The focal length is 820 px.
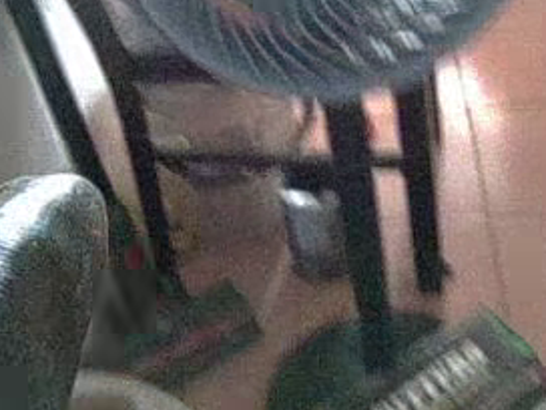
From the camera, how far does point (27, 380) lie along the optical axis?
7.6 cm

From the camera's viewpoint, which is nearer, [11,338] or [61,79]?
[11,338]

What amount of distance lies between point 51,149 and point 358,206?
387 millimetres

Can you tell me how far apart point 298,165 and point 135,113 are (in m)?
0.20

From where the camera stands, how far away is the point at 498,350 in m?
0.82

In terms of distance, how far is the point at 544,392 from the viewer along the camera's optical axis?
0.79m

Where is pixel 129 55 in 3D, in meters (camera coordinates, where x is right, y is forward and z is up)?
(-0.157, 0.903, 0.165)

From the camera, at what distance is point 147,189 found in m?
1.06

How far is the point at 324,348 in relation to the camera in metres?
0.98

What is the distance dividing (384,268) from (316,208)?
277mm

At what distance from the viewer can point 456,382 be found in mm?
803

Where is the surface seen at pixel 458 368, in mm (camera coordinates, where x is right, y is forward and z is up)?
(184, 812, -161)

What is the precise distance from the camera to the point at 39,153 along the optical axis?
3.014 feet

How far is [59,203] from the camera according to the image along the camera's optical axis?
0.296ft

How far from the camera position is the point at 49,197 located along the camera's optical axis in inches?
3.54

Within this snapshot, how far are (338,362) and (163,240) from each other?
0.31 m

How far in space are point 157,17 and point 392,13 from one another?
5.23 inches

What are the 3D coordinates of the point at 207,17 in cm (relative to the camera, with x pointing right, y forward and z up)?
(-3.7, 46.3, 10.6)

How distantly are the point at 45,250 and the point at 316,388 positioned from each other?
0.89 metres
